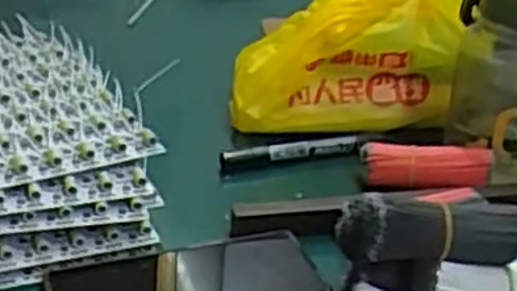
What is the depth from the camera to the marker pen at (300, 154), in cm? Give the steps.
Edge pixels: (219, 159), (362, 143)
Physical size across the line of sight: about 11.1 cm
Apparent size = sqrt((362 - 219)^2 + (159 - 143)^2) = 144 px
Focal length: about 850 px
Distance = focal length * physical size / apparent size = 850 * 11.1 / 144 = 65.5 cm
